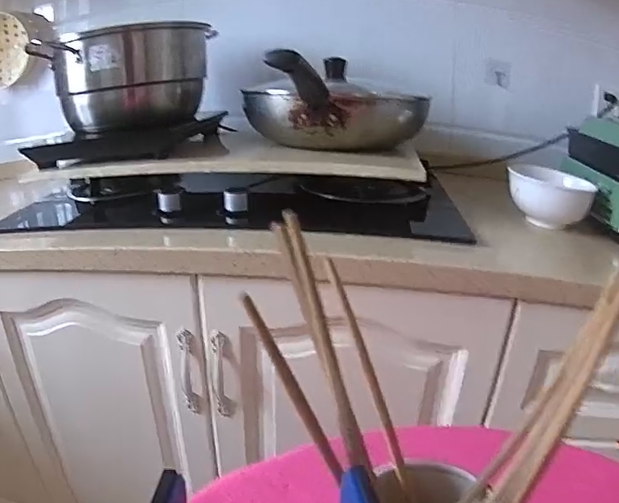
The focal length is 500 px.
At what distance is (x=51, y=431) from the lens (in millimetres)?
776

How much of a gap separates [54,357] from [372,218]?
541 mm

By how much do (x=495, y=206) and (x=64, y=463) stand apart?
0.939 m

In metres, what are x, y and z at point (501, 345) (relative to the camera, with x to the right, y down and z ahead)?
(0.253, 0.112, 0.607)

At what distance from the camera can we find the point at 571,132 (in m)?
0.874

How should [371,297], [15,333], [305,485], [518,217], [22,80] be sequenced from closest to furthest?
[305,485], [371,297], [15,333], [518,217], [22,80]

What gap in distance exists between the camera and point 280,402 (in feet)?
2.251

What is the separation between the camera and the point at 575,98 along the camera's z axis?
998 mm

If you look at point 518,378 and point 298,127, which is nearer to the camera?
point 518,378

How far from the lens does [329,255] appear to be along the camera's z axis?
588mm

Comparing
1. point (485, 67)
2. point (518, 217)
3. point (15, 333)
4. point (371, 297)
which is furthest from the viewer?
point (485, 67)

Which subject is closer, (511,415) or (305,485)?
(305,485)

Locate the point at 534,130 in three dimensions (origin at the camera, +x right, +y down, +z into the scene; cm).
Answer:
(51.6, -29.9, 104.0)

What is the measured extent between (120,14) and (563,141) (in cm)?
106.5

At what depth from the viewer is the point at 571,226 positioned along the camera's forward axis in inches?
30.43

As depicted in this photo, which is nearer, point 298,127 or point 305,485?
point 305,485

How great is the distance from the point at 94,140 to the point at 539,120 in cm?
92.0

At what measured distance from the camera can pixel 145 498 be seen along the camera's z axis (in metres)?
0.817

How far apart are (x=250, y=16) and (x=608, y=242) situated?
2.794 ft

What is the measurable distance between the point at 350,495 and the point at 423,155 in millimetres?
1067

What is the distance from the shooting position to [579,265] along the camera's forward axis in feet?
1.989

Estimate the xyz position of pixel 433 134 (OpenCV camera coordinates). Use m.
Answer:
(0.280, -0.271, 1.080)

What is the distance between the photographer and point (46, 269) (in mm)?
641
